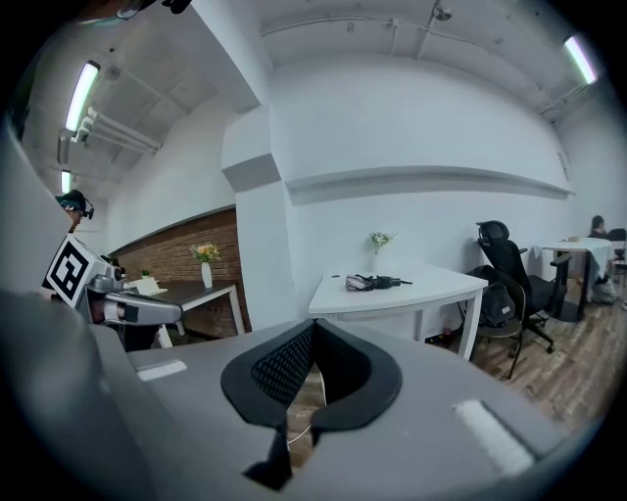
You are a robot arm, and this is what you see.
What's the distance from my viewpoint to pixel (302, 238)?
approx. 115 centimeters
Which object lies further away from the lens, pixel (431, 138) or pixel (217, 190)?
pixel (217, 190)
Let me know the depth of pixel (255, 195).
approx. 102 centimeters
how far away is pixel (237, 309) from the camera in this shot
approx. 126 centimeters
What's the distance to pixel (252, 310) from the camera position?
approx. 105 centimeters
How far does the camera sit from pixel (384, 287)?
approx. 63 centimeters
